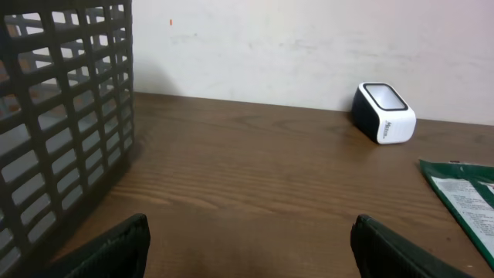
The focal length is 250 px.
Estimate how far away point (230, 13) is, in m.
0.523
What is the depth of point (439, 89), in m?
0.584
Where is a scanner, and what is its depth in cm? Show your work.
Location: (384, 113)
Endpoints: (356, 89), (408, 140)
Size in the image = sqrt((408 - 356)^2 + (140 - 89)^2) = 73 px
Actual size ≈ 14.3 cm
Depth = focal length * actual size / size in the image = 250 * 14.3 / 73 = 49.0 cm
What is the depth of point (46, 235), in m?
0.225
